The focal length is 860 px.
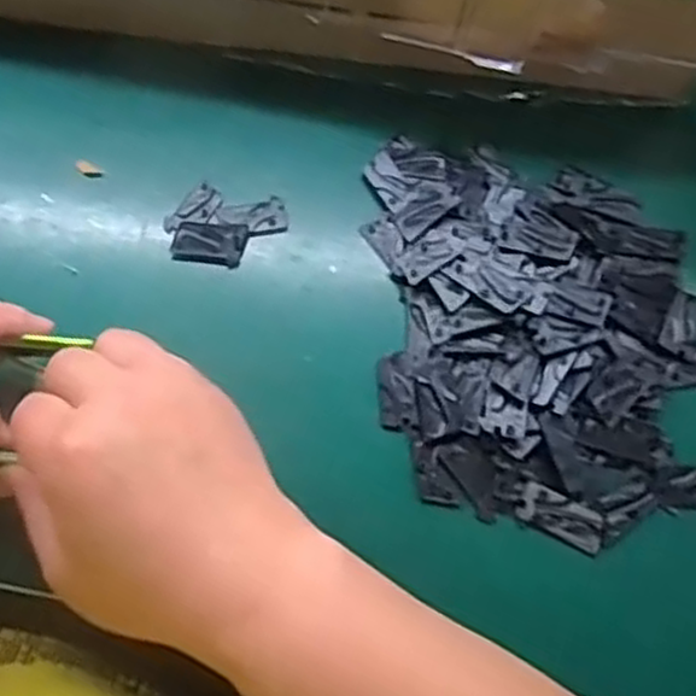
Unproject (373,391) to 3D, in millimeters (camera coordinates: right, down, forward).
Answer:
(10, 17, 407)

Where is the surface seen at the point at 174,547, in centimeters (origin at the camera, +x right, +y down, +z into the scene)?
(-6.1, 6.7, 30.9)

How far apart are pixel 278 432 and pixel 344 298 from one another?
0.07 m

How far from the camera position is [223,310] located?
416 millimetres

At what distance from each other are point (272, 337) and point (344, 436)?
0.06m

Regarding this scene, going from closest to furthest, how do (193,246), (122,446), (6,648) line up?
(122,446)
(6,648)
(193,246)

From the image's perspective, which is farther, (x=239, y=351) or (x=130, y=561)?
(x=239, y=351)

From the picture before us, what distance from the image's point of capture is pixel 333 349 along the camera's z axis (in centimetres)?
41.2

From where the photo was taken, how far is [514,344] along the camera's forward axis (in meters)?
0.41

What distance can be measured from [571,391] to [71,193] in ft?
0.84

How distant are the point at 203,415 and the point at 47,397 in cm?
6.2

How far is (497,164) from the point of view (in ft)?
1.45

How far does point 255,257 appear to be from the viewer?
1.384 ft

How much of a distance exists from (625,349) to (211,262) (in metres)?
0.19

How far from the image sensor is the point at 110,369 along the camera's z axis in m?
0.33

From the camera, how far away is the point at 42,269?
41.2 cm

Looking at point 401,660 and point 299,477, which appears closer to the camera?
point 401,660

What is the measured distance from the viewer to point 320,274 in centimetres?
42.2

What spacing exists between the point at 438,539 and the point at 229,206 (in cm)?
17.8

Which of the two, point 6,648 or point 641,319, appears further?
point 641,319

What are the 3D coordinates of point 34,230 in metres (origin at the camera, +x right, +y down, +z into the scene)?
(-0.160, -0.058, 0.418)

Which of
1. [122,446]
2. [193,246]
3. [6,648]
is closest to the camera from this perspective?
[122,446]

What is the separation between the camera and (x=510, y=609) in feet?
1.30
